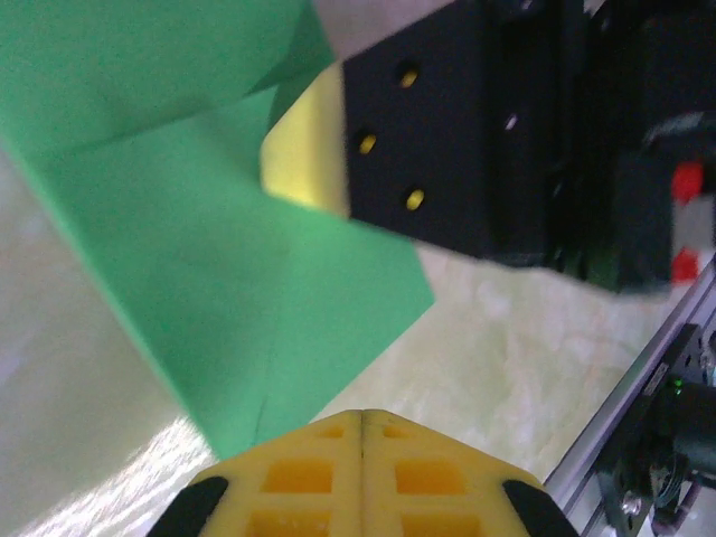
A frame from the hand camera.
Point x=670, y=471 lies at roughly 30.6 cm from the camera.
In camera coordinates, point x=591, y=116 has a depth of 8.8 cm.
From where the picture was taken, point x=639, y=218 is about 7.1 cm away.
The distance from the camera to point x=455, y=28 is 9.3 cm.
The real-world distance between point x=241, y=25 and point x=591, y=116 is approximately 9.8 cm.
